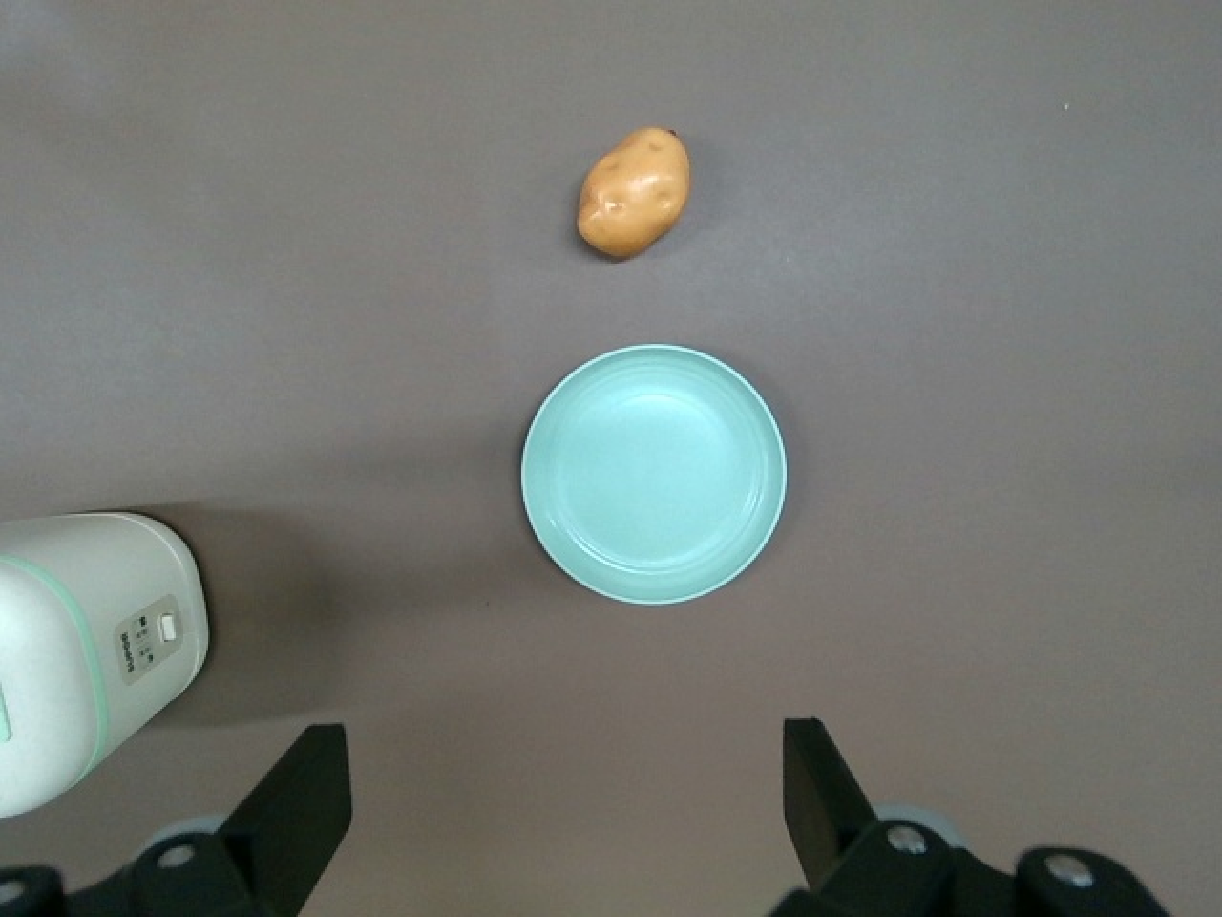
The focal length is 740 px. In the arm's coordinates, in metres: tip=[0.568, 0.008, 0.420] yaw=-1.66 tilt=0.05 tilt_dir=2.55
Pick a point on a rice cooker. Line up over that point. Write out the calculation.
Rice cooker: at (94, 658)
Going straight down, the gripper lands at: (621, 437)
Gap right in the image ≈ -0.325 m
Gap up in the image ≈ -0.113 m
Image right, in the arm's axes = (cos(yaw), sin(yaw)) = (cos(-1.66), sin(-1.66)) = (-0.089, -0.996)
Image up, in the arm's axes = (-sin(yaw), cos(yaw)) = (0.996, -0.089)
Move = gap right × image right + gap up × image up = -0.325 × (-0.089, -0.996) + (-0.113) × (0.996, -0.089) = (-0.084, 0.334) m
New position = tip + move = (0.568, 0.008) + (-0.084, 0.334) = (0.484, 0.342) m
Length of the move = √((-0.084)² + 0.334²) = 0.344 m
Lined up before the move (within 0.02 m)? 0.344 ≥ 0.02, so no
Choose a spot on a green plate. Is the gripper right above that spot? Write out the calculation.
Green plate: at (655, 474)
Going straight down, the gripper lands at: (621, 437)
Gap right in the image ≈ 0.026 m
Gap up in the image ≈ -0.029 m
Image right, in the arm's axes = (cos(yaw), sin(yaw)) = (cos(-1.66), sin(-1.66)) = (-0.089, -0.996)
Image up, in the arm's axes = (-sin(yaw), cos(yaw)) = (0.996, -0.089)
Move = gap right × image right + gap up × image up = 0.026 × (-0.089, -0.996) + (-0.029) × (0.996, -0.089) = (-0.031, -0.023) m
New position = tip + move = (0.568, 0.008) + (-0.031, -0.023) = (0.537, -0.015) m
Length of the move = √((-0.031)² + (-0.023)²) = 0.039 m
Lined up (within 0.02 m)? 0.039 ≥ 0.02, so no
